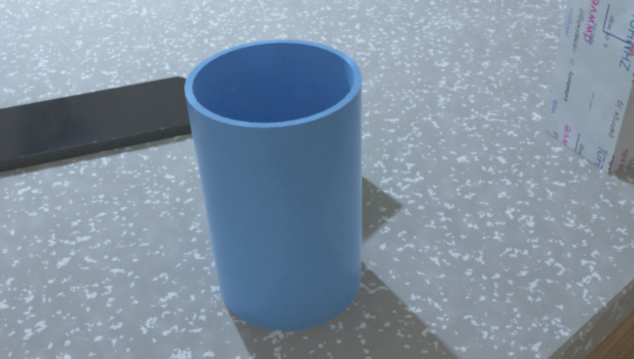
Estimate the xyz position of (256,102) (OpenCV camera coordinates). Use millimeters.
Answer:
(-28, -36, 323)

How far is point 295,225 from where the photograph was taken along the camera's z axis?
0.927 ft

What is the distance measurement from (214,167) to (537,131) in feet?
0.816

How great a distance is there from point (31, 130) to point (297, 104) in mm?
216

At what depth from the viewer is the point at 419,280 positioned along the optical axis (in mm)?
343

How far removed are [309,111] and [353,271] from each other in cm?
7.8

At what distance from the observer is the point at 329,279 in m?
0.309

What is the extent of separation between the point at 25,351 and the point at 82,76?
0.866 ft

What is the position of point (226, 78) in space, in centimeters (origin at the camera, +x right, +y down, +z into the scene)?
(-4.0, -4.5, 30.8)

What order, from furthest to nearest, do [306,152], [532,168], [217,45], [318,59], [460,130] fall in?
[217,45], [460,130], [532,168], [318,59], [306,152]

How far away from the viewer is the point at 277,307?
1.022ft

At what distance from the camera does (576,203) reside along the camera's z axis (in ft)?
1.265

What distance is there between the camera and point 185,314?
33.1cm

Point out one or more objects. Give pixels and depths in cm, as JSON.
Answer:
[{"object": "mug", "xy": [281, 178], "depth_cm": 26.7}]

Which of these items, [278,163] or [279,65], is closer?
[278,163]

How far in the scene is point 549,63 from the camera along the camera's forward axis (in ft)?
1.686

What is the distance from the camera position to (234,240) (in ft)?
0.966

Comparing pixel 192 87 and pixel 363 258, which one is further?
pixel 363 258
